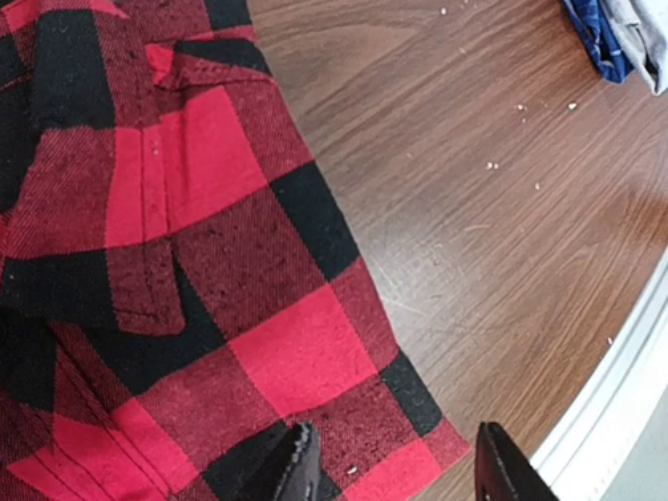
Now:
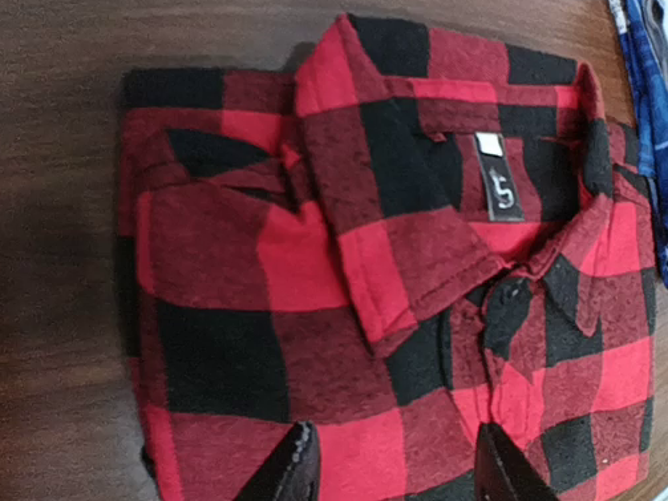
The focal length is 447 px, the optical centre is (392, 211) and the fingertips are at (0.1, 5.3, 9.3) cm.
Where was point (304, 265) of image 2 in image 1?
out of view
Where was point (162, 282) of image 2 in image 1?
out of view
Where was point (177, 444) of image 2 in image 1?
out of view
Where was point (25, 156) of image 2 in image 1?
out of view
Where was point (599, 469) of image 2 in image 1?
[346, 484]
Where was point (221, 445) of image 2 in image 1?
out of view
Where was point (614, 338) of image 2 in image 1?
[242, 314]
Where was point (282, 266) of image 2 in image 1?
out of view
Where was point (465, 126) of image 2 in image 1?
out of view
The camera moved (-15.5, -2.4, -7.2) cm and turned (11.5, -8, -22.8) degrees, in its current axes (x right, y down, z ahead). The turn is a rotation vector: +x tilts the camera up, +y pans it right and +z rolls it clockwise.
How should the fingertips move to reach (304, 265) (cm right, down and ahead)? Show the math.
Match in image 1: out of view, so can't triangulate
Depth by eye: about 13.7 cm
Right of the camera = (x - centre x) * depth / focal length = (304 - 392) * 13.7 / 447 = -2.7 cm
Down from the camera = (y - centre y) * depth / focal length = (265 - 211) * 13.7 / 447 = 1.7 cm
Offset = (right, down, depth) - fingertips = (-2.7, 1.7, 13.7) - (0.1, 5.3, 9.3) = (-2.8, -3.6, 4.4) cm
Is that point where the fingertips would close? no
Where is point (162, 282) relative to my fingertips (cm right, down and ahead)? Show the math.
Match in image 1: out of view, so can't triangulate
Depth by eye: about 10.8 cm
Right of the camera: about -6.1 cm
Down from the camera: about 1.9 cm
Offset = (right, down, depth) - fingertips = (-6.1, 1.9, 10.8) - (0.1, 5.3, 9.3) = (-6.2, -3.4, 1.5) cm
Is that point where the fingertips would close? no
